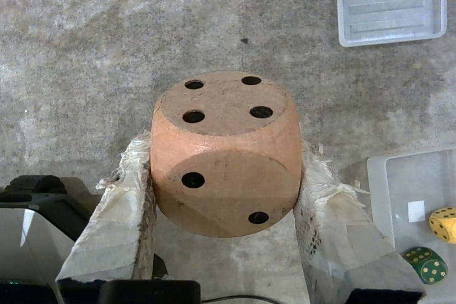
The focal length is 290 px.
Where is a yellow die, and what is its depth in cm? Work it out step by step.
Position in the image: (452, 224)
Edges: (453, 207), (453, 244)
Span in pixels = 244 - 207 = 37 px
Actual span ~ 6.8 cm
Depth = focal length * actual span / span in pixels = 290 * 6.8 / 37 = 53.3 cm
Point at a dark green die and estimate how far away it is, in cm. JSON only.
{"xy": [426, 265], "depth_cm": 52.8}
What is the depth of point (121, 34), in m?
0.562
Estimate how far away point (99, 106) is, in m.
0.582
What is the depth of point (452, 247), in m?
0.578
